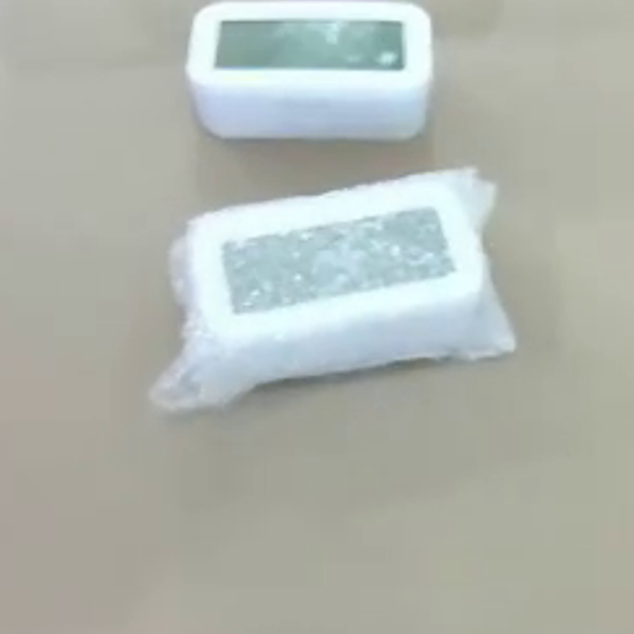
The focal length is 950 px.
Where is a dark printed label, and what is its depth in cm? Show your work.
Position in the image: (335, 280)
Edge pixels: (228, 279), (446, 238)
Apparent size = √((446 - 228)² + (279 - 238)²) = 222 px
True size ≈ 10.8 cm
Distance from the camera = focal length · true size / apparent size = 950 · 10.8 / 222 = 46.2 cm
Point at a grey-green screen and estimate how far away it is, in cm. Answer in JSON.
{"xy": [311, 45], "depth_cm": 50.9}
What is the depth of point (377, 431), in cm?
47.3
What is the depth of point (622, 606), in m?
0.433
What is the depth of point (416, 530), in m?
0.454
